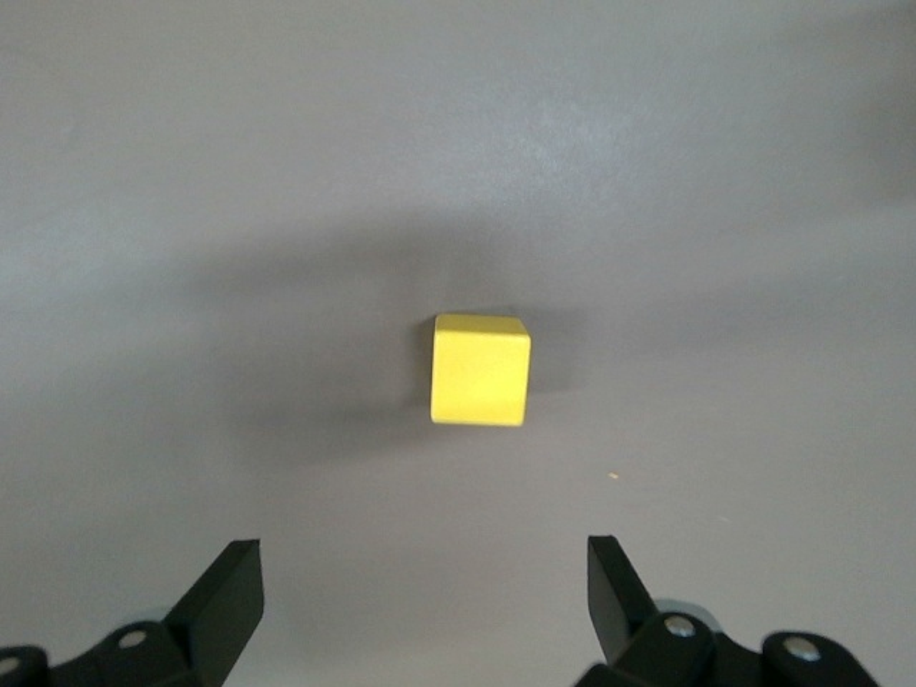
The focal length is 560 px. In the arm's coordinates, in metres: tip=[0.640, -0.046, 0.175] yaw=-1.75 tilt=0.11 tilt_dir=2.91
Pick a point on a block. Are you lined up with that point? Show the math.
Block: pixel (481, 369)
Where the gripper would land: (439, 405)
Offset right in the image ~ 0.022 m
Offset up in the image ~ 0.018 m
Image right, in the arm's axes = (cos(yaw), sin(yaw)) = (cos(-1.75), sin(-1.75)) = (-0.178, -0.984)
Image up, in the arm's axes = (-sin(yaw), cos(yaw)) = (0.984, -0.178)
Move = offset right * image right + offset up * image up = 0.022 * (-0.178, -0.984) + 0.018 * (0.984, -0.178) = (0.014, -0.025) m
New position = tip + move = (0.640, -0.046) + (0.014, -0.025) = (0.654, -0.071) m
Length of the move = sqrt(0.014**2 + (-0.025)**2) = 0.029 m
Lined up (within 0.02 m)? 0.029 >= 0.02, so no
